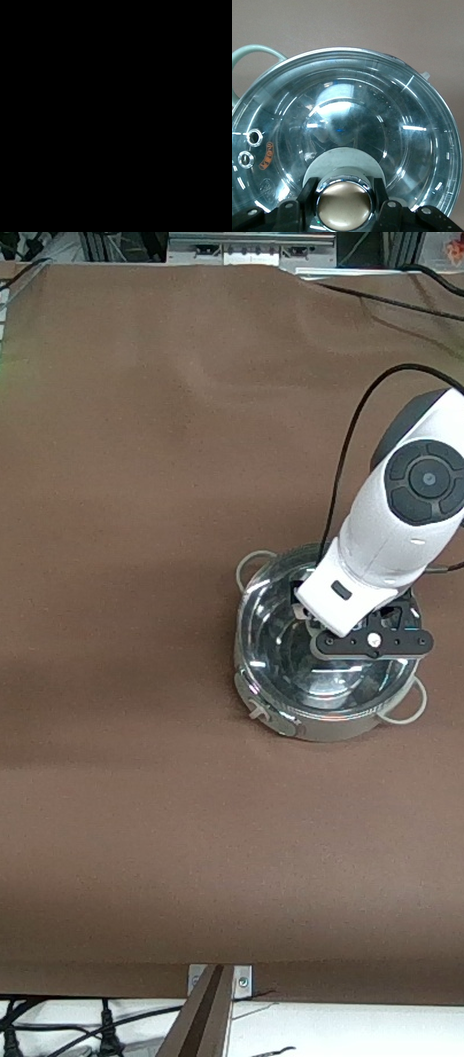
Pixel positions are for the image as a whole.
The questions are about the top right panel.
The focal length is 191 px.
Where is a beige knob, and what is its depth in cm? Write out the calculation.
Position in the image: (344, 206)
Opposite edges: (317, 206), (371, 206)
Size in the image = 371 - 317 = 54 px
True size ≈ 3.8 cm
Distance = focal length * true size / size in the image = 191 * 3.8 / 54 = 13.4 cm
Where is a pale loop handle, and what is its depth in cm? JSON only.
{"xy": [240, 70], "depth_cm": 29.6}
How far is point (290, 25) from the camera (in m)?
0.293
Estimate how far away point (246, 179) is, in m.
0.195
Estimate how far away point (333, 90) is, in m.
0.211
